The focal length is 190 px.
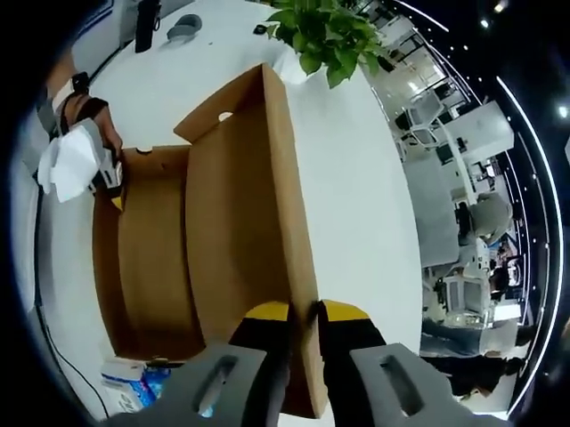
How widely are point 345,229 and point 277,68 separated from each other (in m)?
0.523

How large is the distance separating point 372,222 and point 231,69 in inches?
24.32

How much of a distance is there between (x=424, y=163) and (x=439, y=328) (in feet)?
6.922

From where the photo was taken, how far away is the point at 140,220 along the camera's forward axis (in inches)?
8.88

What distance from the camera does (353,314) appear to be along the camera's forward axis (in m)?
0.087

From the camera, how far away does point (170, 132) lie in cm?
29.7

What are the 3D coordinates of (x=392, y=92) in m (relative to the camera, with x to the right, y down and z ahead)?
(1.921, -2.514, 2.810)

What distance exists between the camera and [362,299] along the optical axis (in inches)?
16.89

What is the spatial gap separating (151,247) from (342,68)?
57.2cm

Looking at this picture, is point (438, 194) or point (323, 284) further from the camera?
point (438, 194)

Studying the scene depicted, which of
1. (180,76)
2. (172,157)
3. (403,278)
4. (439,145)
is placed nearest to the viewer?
(172,157)

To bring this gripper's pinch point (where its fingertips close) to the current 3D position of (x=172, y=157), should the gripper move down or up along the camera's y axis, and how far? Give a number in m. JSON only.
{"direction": "up", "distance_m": 0.142}

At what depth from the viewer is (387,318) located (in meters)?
0.462

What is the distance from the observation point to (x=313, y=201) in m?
0.420

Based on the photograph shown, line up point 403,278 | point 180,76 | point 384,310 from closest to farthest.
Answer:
point 180,76, point 384,310, point 403,278

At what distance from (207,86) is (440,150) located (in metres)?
3.062

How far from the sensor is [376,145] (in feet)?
2.054

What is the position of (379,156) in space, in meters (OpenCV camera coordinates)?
(0.304, -0.222, 0.618)

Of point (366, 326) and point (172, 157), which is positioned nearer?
point (366, 326)

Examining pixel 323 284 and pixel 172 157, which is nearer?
pixel 172 157

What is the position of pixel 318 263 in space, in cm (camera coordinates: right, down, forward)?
(4.6, 10.0, 39.0)

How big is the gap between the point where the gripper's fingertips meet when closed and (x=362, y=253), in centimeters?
36.8

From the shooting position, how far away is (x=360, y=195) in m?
0.505

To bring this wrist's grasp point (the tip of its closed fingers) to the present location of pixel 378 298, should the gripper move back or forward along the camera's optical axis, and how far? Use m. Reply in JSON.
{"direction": "forward", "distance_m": 0.329}

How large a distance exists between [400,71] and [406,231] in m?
4.779

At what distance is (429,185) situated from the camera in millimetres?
645

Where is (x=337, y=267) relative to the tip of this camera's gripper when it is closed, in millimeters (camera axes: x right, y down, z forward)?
(83, 61, 285)
